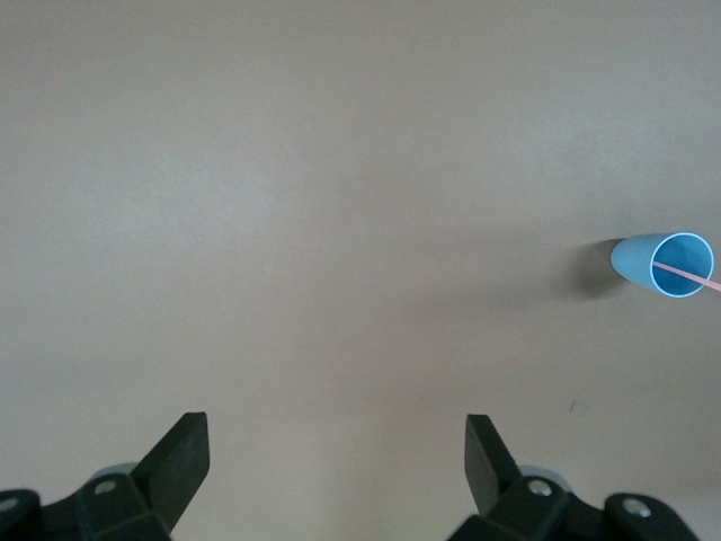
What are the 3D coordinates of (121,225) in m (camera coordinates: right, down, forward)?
(-0.337, -0.068, 0.601)

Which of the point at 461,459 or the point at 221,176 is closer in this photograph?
the point at 221,176

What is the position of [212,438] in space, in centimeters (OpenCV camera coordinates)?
(-22.5, 24.3, 64.6)

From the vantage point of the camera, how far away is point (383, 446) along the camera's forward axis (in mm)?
653

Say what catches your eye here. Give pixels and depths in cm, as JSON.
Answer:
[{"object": "stick", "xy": [687, 274], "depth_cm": 50.9}, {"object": "cup", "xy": [648, 258], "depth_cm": 52.5}]

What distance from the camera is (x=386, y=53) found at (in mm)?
577

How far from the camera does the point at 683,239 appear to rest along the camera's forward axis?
519mm

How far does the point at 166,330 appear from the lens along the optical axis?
0.622 metres

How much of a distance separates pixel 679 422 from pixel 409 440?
1.351 feet

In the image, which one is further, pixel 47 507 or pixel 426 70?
pixel 426 70

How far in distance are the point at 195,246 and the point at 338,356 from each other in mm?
255

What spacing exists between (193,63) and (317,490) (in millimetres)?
633

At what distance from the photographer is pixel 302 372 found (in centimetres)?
63.5

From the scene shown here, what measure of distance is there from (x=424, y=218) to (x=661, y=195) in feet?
1.109

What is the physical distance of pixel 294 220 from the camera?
605 millimetres

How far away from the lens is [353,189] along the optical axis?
1.970ft

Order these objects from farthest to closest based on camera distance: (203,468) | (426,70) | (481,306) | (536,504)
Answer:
(481,306) → (426,70) → (203,468) → (536,504)

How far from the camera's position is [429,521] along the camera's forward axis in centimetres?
67.1
